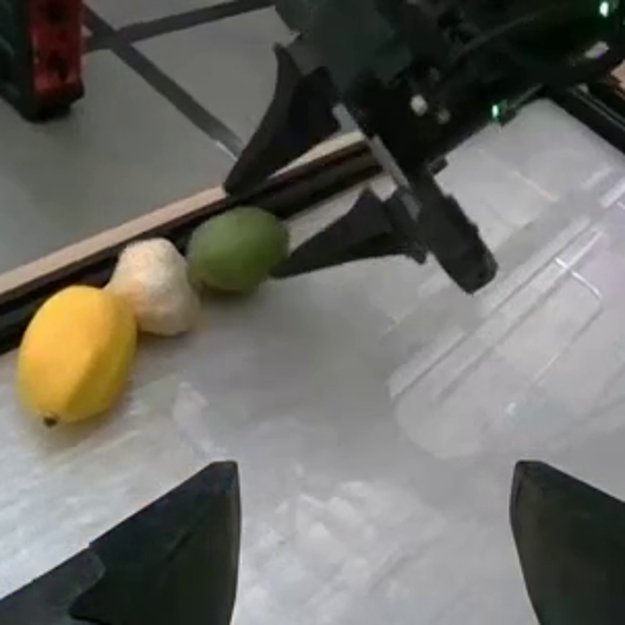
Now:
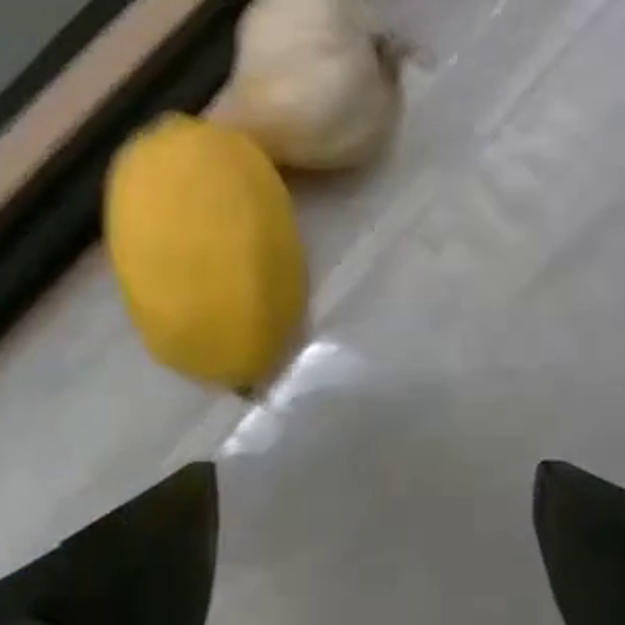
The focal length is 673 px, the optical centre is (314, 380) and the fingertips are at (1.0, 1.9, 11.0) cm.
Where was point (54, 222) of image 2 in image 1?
out of view
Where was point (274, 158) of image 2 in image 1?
[136, 320]
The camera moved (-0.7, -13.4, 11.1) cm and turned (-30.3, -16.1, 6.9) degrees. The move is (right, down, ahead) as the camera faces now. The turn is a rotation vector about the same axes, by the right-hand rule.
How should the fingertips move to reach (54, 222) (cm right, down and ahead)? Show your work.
Match in image 1: out of view, so can't triangulate
Estimated depth: about 19.0 cm
Right of the camera = (x - centre x) * depth / focal length = (54 - 314) * 19.0 / 673 = -7.3 cm
Down from the camera = (y - centre y) * depth / focal length = (222 - 380) * 19.0 / 673 = -4.5 cm
From the fingertips = (right, down, depth) - fingertips = (-7.3, -4.5, 19.0) - (1.0, 1.9, 11.0) = (-8.3, -6.4, 8.0) cm
Is that point where the fingertips would close? no
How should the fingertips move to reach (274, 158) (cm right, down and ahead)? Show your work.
Match in image 1: (136, 320)
Lens distortion: small
Corrected for the turn = (136, 320) rotated by (30.3, 16.1, -6.9) degrees = (286, -72)
Shift in y = -72 - 158 = -230 px
Pixels from centre = -72 - 380 = -452 px
Depth = (focal length * move down - pixels from centre * move ahead) / shift = (673 * (-13.4) - (-452) * 11.1) / (-230) = (-9018.2 - (-5017.2)) / (-230) = -4001 / (-230) = 17.4 cm
Right of the camera = (x - centre x) * depth / focal length = (274 - 314) * 17.4 / 673 = -1.0 cm
Down from the camera = (y - centre y) * depth / focal length = (158 - 380) * 17.4 / 673 = -5.7 cm
From the fingertips = (right, down, depth) - fingertips = (-1.0, -5.7, 17.4) - (1.0, 1.9, 11.0) = (-2.0, -7.6, 6.4) cm
Is that point where the fingertips would close? no
